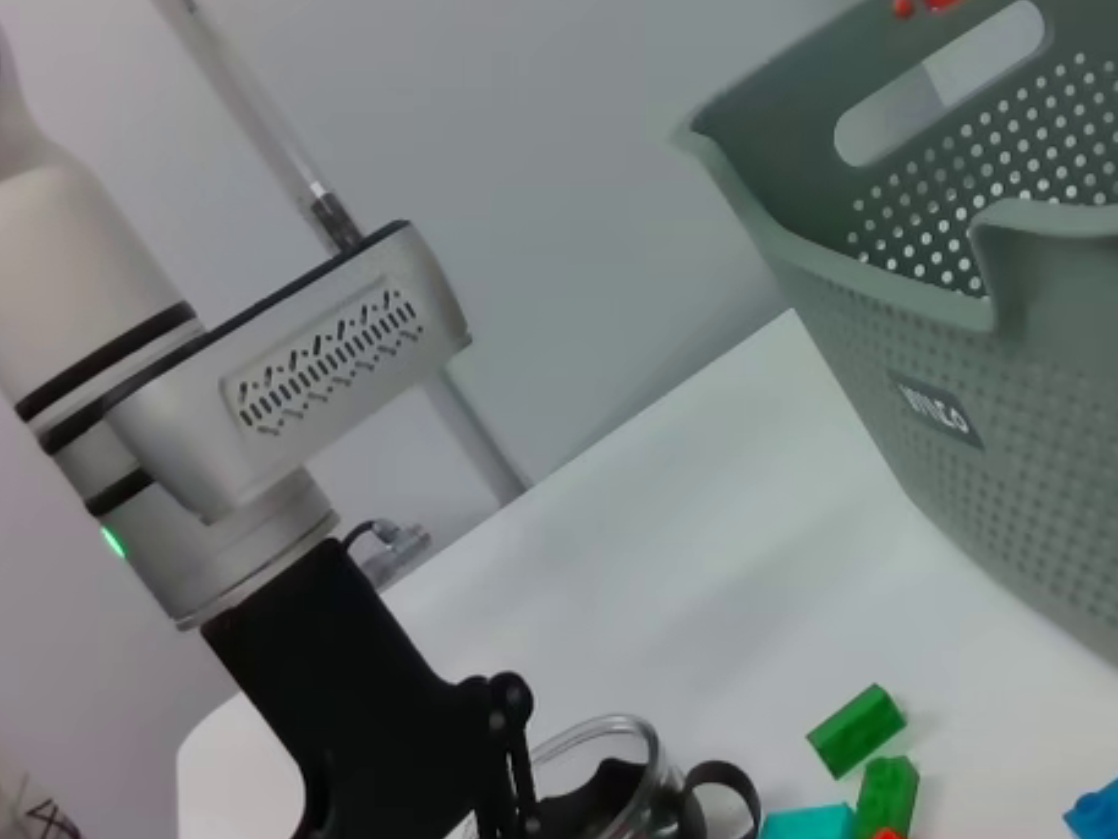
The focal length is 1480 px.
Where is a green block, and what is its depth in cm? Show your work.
Pixel: (867, 722)
Endpoints: (822, 757), (892, 703)
Span in the image = √((892 − 822)² + (757 − 703)²) = 88 px
Actual span ≈ 2.9 cm
Depth = focal length × actual span ÷ span in the image = 1480 × 2.9 ÷ 88 = 48.8 cm
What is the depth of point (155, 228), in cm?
78.2
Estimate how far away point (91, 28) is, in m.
0.754
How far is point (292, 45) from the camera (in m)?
0.792
